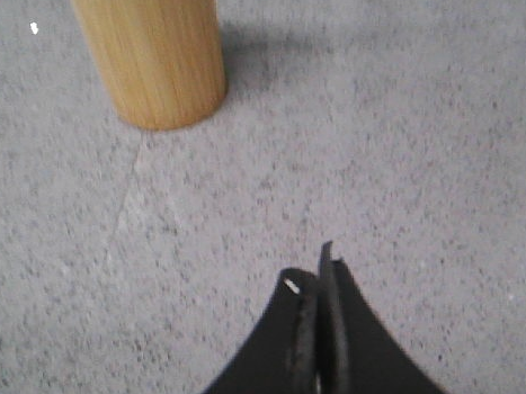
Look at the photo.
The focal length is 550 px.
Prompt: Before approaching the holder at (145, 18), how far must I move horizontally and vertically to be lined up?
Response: Left: 9.0 cm / up: 3.6 cm.

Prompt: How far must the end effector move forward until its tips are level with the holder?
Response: 20.6 cm.

